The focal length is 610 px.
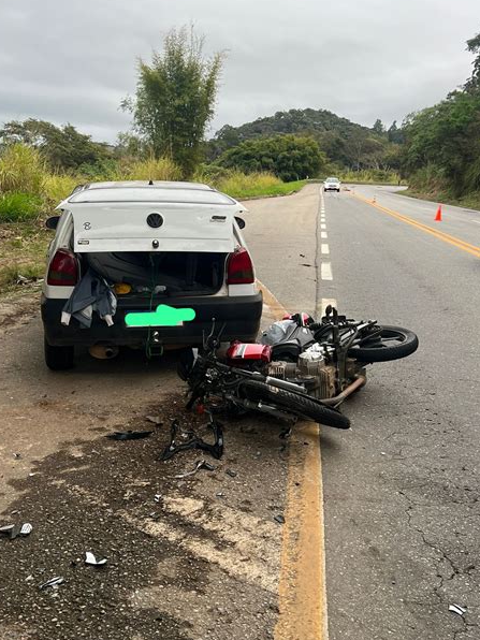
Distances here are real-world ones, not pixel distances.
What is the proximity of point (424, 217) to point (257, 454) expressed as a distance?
22.8 m

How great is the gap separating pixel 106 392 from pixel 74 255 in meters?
1.08

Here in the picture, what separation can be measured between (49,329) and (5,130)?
1452cm

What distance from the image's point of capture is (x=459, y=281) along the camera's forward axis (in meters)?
9.66

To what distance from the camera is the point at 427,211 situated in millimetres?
30286

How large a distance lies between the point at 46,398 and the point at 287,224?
15.0m

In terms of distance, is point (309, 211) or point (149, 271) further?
point (309, 211)

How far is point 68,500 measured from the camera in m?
3.11

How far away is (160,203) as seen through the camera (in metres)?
4.49

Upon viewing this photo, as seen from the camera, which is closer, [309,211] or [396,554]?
[396,554]

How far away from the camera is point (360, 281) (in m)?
9.37

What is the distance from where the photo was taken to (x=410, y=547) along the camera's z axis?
9.25 ft

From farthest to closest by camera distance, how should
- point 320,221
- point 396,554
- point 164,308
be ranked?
point 320,221 > point 164,308 > point 396,554

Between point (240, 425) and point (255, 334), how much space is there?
1.01 metres

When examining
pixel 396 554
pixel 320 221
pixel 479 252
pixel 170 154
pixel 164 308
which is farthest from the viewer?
pixel 170 154

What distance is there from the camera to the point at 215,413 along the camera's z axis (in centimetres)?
420

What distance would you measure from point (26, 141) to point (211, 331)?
13.2 m

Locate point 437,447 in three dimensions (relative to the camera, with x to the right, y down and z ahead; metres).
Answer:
(1.26, 0.81, 3.85)

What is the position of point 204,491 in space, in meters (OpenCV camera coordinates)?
(-0.19, 0.92, 3.25)

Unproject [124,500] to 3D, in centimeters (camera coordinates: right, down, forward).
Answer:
(-60, 93, 313)

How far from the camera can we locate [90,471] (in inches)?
135

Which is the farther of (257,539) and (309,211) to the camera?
(309,211)

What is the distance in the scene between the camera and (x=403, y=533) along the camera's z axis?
293 centimetres
